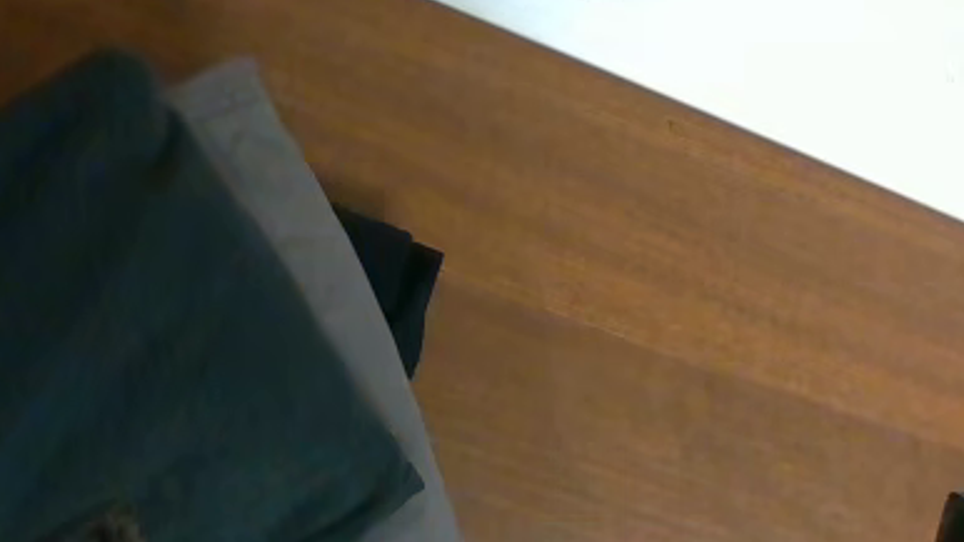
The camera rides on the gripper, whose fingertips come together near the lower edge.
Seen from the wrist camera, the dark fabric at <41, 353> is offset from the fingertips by 15.2 centimetres left.
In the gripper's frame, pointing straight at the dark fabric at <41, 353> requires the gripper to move down.
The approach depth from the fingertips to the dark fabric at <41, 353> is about 13.4 centimetres.
